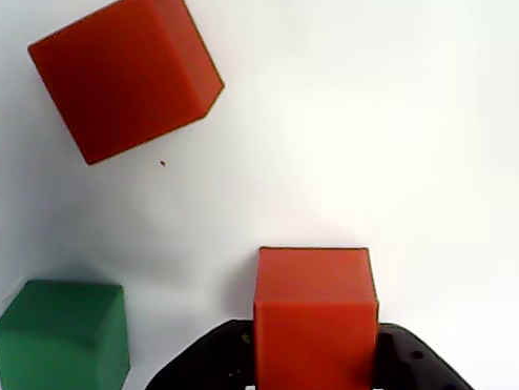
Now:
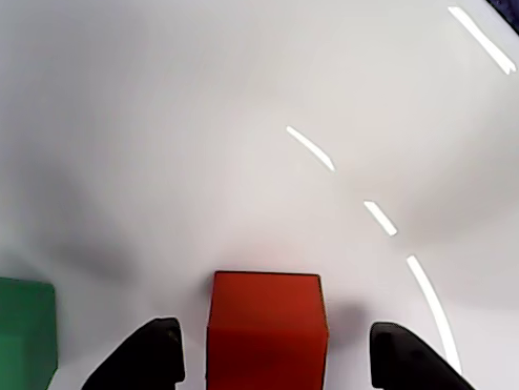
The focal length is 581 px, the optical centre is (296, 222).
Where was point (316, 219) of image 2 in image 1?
out of view
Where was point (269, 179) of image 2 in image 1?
out of view
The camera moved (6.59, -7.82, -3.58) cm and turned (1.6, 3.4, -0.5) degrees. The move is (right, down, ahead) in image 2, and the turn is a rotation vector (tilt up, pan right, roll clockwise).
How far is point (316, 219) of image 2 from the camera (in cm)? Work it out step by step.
Same point in image 1: out of view, so can't triangulate
Depth by eye ≈ 11.0 cm
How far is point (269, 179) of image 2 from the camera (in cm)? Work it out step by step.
Same point in image 1: out of view, so can't triangulate
Depth by eye ≈ 10.7 cm
